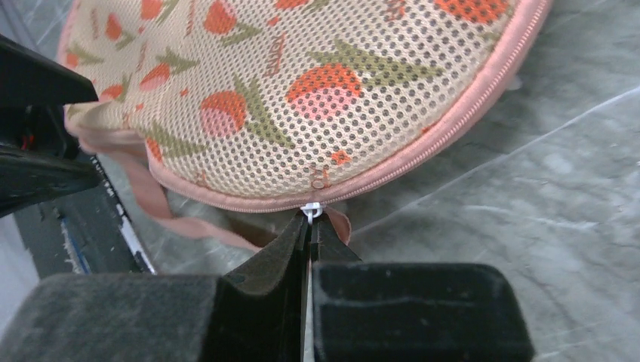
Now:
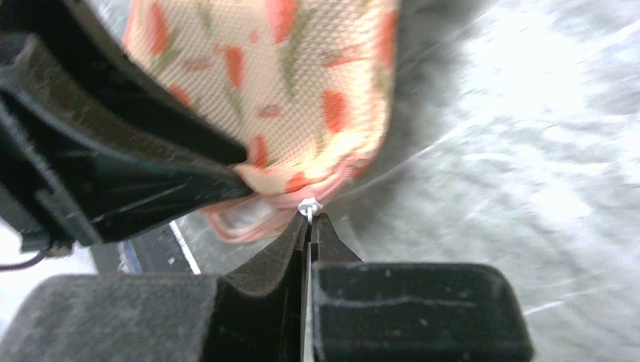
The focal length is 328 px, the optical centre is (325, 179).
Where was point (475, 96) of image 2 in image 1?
[472, 148]
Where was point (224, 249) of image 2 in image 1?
hidden
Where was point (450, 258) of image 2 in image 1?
hidden
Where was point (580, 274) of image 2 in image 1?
[573, 324]
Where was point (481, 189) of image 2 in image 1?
[481, 239]
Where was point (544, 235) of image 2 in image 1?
[540, 287]
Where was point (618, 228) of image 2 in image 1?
[607, 283]
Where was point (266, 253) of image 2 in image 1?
on the gripper
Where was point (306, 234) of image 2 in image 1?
on the gripper
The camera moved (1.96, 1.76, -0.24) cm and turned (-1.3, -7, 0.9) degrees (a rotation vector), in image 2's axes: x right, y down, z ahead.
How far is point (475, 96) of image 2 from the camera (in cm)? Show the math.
Match in image 1: (472, 148)
Lens distortion: small
With the camera's turn undone = (472, 148) rotated by (1.3, 7, -0.9) degrees = (523, 135)
Disparity in x = 523 - 475 = 48 px
Pixels from centre = 523 - 325 = 198 px
Depth = (focal length * move right - pixels from centre * move ahead) / disparity = (328 * 1.96 - 198 * (-0.24)) / 48 = (642.88 - (-47.52)) / 48 = 690.4 / 48 = 14.4 cm
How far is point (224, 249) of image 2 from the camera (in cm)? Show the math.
Match in image 1: hidden, so can't triangulate
Depth by eye ~ 21.9 cm
